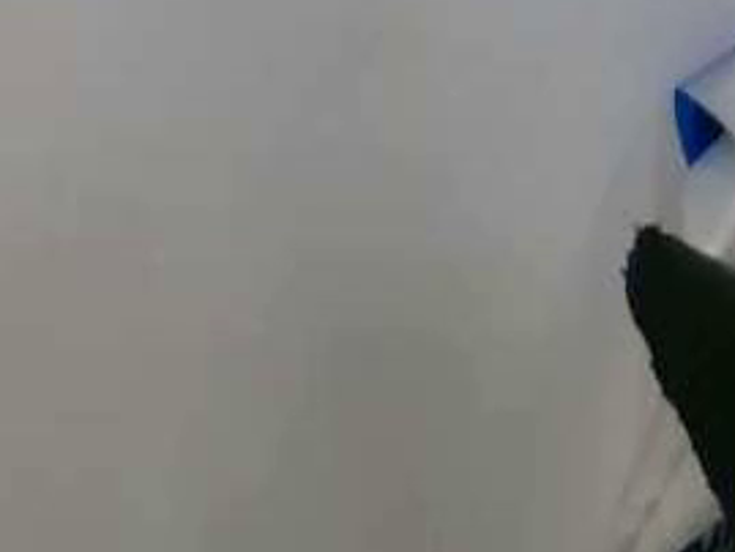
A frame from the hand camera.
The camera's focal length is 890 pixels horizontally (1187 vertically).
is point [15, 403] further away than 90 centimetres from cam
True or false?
false

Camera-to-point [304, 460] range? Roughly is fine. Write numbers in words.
fifty-one centimetres

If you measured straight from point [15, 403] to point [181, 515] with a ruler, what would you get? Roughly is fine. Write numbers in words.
eleven centimetres

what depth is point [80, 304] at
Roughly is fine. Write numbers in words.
fifty centimetres

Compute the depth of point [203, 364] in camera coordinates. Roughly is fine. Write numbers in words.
fifty centimetres

